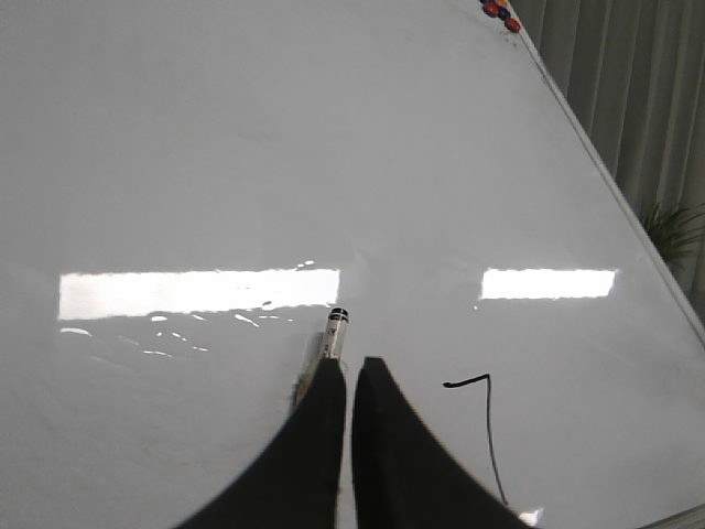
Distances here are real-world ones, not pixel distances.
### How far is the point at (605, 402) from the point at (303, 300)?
roughly 30.2 centimeters

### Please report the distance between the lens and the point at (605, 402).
roughly 50.5 centimeters

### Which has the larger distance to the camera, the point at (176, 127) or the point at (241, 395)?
the point at (176, 127)

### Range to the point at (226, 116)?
roughly 48.2 centimeters

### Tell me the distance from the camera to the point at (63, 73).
roughly 42.8 centimeters

